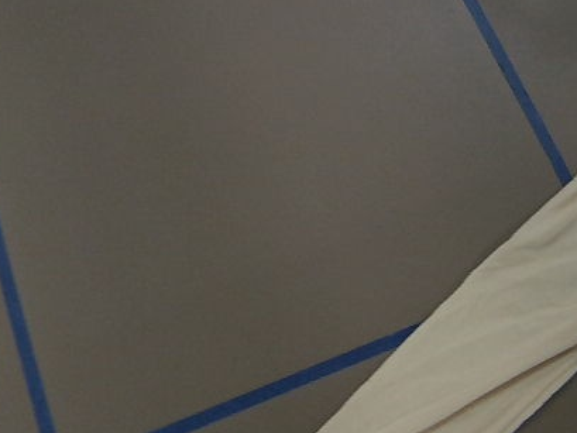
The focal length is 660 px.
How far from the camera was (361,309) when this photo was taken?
17.89 inches

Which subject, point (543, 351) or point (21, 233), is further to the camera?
point (21, 233)

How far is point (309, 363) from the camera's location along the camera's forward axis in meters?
0.44

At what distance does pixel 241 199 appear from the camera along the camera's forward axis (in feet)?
1.58

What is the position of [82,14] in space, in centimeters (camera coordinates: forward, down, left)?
(53.6, -16.1, 16.4)

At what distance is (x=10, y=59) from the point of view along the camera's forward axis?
525 millimetres

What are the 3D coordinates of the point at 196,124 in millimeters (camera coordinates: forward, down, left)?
(502, -69, 69)

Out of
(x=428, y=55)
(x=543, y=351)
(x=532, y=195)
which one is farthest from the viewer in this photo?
(x=428, y=55)

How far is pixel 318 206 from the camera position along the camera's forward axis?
479 millimetres

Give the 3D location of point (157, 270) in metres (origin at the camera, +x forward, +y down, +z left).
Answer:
(0.468, 0.038, 0.093)

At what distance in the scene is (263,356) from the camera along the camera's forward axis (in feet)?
1.47

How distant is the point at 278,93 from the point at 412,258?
0.16 m

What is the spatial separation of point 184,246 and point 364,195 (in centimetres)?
13.6

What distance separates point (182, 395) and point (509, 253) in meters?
0.25

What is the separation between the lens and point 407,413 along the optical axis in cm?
42.6

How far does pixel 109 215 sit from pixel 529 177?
0.31 meters

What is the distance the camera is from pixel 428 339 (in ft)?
1.45

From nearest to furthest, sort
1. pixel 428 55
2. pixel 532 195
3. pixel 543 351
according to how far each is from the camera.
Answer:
pixel 543 351
pixel 532 195
pixel 428 55

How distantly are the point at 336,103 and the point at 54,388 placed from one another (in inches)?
11.27

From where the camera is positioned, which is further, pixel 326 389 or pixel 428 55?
pixel 428 55

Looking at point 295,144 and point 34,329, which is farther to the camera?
point 295,144

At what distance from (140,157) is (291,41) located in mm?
149

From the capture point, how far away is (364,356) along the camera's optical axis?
0.45 m
